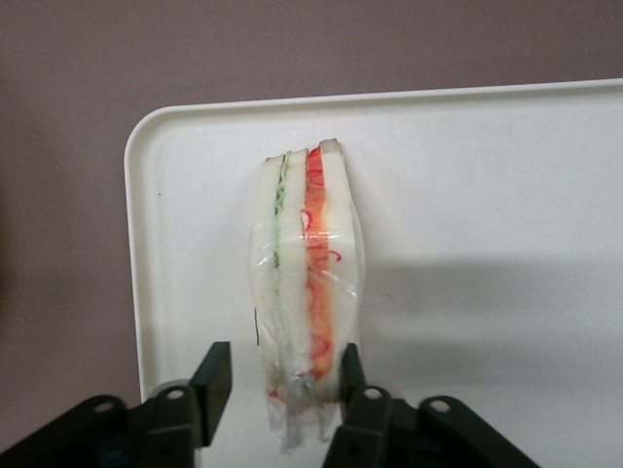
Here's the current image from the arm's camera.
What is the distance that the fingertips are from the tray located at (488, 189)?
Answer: 151 mm
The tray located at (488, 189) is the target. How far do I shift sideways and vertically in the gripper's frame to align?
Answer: right 114 mm, up 71 mm
